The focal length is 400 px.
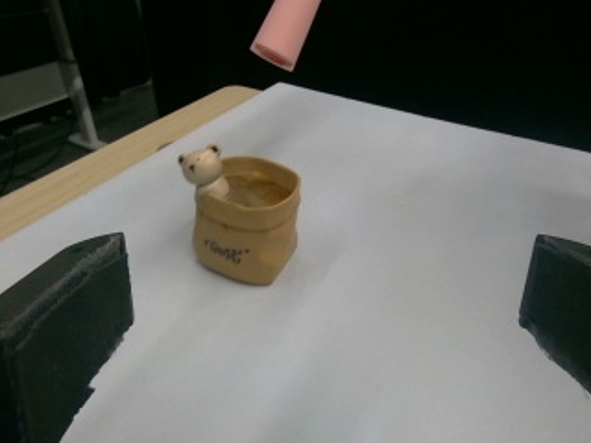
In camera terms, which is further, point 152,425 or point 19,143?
point 19,143

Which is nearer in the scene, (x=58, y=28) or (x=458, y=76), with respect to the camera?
(x=458, y=76)

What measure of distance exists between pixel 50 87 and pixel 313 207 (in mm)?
1777

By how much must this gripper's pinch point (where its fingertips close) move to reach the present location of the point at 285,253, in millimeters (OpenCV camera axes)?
(-17, 19, 203)

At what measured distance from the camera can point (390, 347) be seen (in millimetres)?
280

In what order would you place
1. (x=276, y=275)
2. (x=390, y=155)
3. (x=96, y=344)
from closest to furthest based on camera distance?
(x=96, y=344)
(x=276, y=275)
(x=390, y=155)

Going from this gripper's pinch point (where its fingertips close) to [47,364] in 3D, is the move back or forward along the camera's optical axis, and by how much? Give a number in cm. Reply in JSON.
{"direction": "back", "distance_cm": 5.3}

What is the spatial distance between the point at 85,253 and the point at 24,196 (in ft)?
1.481

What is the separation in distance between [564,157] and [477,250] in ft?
0.845

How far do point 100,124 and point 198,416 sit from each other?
226.9cm

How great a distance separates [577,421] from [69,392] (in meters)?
0.292

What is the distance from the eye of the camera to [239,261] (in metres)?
0.300

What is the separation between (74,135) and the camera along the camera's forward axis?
2.005 metres

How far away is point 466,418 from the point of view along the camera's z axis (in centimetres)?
24.3

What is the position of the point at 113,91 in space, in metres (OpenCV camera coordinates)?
(-1.105, -0.791, 2.397)

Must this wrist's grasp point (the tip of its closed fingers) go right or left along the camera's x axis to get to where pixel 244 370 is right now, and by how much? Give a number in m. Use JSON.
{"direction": "left", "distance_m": 0.042}

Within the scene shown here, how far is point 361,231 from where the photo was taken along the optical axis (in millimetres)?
384

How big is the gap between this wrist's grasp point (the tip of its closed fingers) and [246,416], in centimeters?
16.9

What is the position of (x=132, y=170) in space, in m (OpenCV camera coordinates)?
(-0.186, -0.058, 0.451)

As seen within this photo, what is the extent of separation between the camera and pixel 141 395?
0.242 m

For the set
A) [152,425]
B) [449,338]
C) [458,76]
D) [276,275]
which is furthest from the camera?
[458,76]

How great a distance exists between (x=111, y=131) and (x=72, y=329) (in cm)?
229.5

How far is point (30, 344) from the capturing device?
0.056 meters

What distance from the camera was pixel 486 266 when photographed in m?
0.354

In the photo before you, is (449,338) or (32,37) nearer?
(449,338)

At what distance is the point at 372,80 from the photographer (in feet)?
3.404

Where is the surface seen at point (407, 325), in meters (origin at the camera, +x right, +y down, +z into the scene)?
(0.083, 0.077, 0.297)
